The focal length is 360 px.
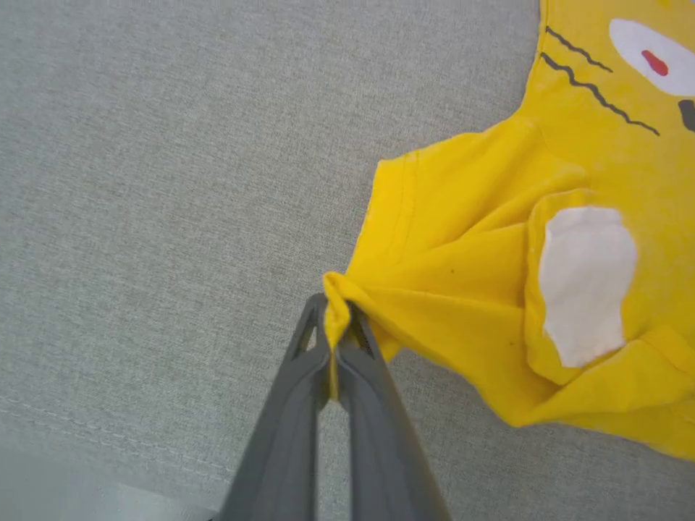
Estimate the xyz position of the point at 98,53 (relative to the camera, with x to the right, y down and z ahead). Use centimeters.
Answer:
(-13.2, -11.0, 18.0)

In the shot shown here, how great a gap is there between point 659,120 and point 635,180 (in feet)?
0.189

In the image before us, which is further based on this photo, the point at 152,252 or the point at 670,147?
the point at 670,147

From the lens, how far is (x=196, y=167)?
16.7 cm

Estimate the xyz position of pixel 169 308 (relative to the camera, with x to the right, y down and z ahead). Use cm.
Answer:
(-7.5, 2.0, 15.0)

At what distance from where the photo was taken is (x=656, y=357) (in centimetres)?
15.5

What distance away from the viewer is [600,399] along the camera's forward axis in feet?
0.473

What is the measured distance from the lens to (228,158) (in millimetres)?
169

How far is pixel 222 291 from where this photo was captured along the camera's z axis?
154 mm

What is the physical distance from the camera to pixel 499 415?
0.474 feet

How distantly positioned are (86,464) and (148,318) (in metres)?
0.057

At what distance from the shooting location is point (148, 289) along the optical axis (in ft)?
0.494

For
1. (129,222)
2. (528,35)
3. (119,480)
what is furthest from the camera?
(528,35)

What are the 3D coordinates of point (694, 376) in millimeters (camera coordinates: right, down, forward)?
(153, 51, 153)

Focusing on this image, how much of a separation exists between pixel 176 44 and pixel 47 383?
174 mm

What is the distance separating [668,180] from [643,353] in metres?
0.105

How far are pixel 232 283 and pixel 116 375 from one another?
0.056m

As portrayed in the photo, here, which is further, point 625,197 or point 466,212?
point 625,197

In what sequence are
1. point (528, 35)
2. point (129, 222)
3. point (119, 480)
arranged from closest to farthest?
point (119, 480), point (129, 222), point (528, 35)

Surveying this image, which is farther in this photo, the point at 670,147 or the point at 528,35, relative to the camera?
the point at 528,35

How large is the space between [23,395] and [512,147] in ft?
0.753

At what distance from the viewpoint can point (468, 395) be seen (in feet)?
0.514

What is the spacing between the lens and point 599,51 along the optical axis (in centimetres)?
22.1
